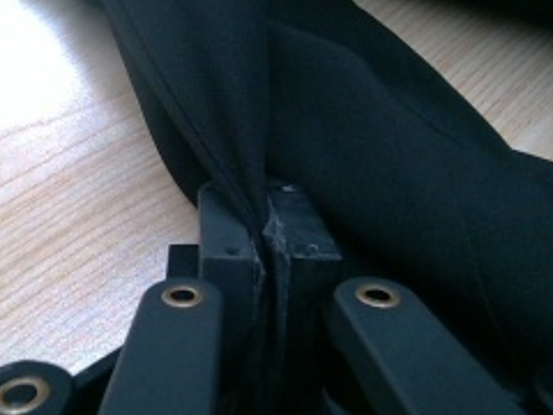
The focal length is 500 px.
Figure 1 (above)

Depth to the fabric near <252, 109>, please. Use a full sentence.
The camera sees the fabric near <252, 109> at a depth of 96 millimetres.
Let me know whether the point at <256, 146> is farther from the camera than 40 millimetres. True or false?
true
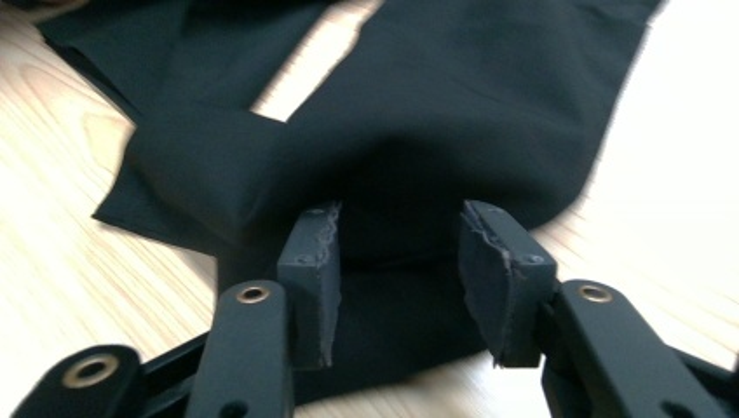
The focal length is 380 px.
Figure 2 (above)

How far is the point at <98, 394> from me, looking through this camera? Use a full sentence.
In camera coordinates, the point at <98, 394> has a depth of 51 millimetres.
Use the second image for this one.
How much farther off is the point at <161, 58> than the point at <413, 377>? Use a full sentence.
The depth offset of the point at <161, 58> relative to the point at <413, 377> is 96 millimetres.
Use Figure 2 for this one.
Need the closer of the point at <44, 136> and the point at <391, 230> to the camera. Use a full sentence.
Comparing how far the point at <44, 136> and the point at <391, 230> are from the camera, the nearer is the point at <391, 230>.
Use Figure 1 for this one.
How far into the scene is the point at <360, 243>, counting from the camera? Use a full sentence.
The depth of the point at <360, 243> is 99 millimetres.
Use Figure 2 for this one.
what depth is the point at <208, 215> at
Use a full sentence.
From the lens, the point at <208, 215> is about 115 millimetres away.
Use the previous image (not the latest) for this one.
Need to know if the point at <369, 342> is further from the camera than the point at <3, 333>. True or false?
false
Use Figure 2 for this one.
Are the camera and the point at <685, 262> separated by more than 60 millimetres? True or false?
true
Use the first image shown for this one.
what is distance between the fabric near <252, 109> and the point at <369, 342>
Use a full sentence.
In the real scene, the fabric near <252, 109> and the point at <369, 342> are separated by 49 millimetres, point to point.
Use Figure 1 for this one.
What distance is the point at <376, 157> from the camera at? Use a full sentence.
Along the camera's viewing axis, the point at <376, 157> is 103 millimetres out.
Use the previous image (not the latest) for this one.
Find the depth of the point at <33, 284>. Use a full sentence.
The distance between the lens and the point at <33, 284> is 108 millimetres.
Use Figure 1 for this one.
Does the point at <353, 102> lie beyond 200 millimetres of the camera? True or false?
false
